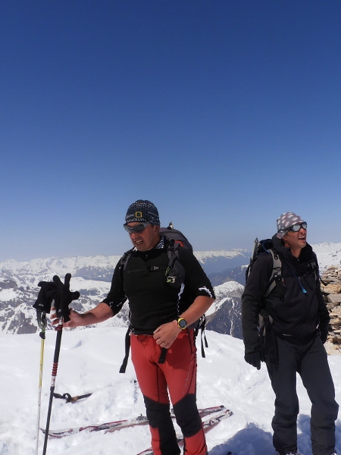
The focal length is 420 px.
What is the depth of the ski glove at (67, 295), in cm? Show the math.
Edges: (66, 274), (68, 321)
Real size ≈ 25.7 cm
Size in the image = √((68 - 66)² + (321 - 274)²) = 47 px
Distance from the camera = focal length · real size / size in the image = 420 · 25.7 / 47 = 229.7 cm
